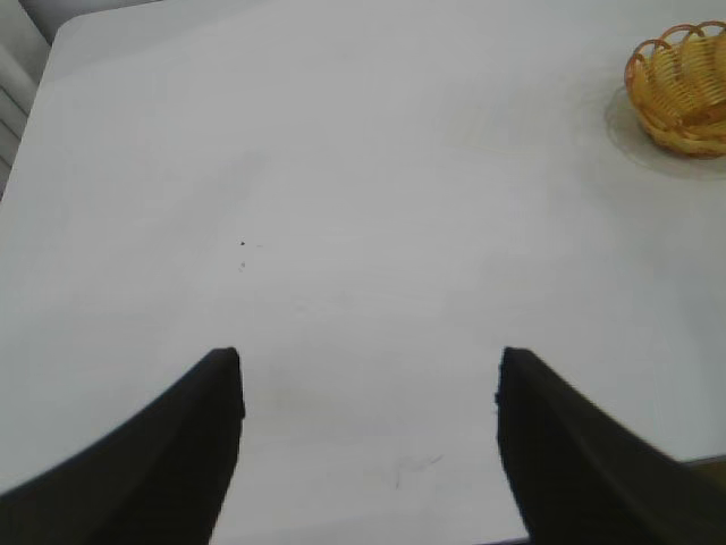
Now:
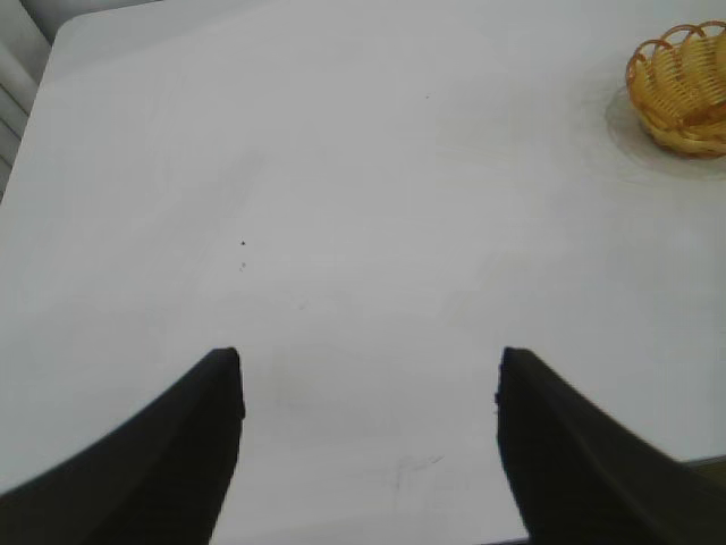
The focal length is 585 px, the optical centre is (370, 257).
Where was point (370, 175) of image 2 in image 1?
[369, 175]
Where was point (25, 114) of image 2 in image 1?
[24, 114]
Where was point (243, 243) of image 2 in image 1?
[242, 242]
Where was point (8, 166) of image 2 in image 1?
[8, 166]
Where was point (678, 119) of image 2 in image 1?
[678, 119]
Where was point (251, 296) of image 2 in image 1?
[250, 297]
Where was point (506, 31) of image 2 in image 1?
[505, 30]
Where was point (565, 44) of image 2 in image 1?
[564, 44]
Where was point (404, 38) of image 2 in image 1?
[403, 37]
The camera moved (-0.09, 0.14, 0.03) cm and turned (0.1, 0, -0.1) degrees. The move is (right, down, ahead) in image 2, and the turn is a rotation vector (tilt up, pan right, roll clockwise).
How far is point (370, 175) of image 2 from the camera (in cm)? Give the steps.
Same point in image 1: (369, 175)
Lens distortion: small
With the camera's turn undone = (369, 175) rotated by (-0.1, 0, 0.1) degrees = (369, 176)
Shift in x = 369 − 370 = -1 px, too small to triangulate
Depth by eye ≈ 46.6 cm
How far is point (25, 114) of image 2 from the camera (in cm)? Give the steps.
Same point in image 1: (24, 114)
Lens distortion: small
With the camera's turn undone = (24, 114) rotated by (-0.1, 0, 0.1) degrees = (24, 114)
Shift in x = 24 − 25 = -1 px, too small to triangulate
Depth by eye ≈ 63.9 cm
